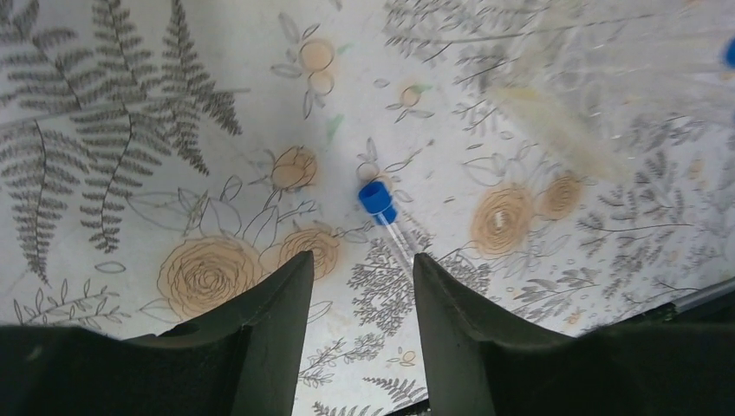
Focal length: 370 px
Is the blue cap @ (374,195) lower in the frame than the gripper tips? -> No.
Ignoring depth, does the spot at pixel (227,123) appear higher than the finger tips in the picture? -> Yes.
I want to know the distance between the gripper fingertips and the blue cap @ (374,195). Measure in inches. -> About 1.1 in from the blue cap @ (374,195).
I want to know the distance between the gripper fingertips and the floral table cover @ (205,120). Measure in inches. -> About 3.1 in from the floral table cover @ (205,120).
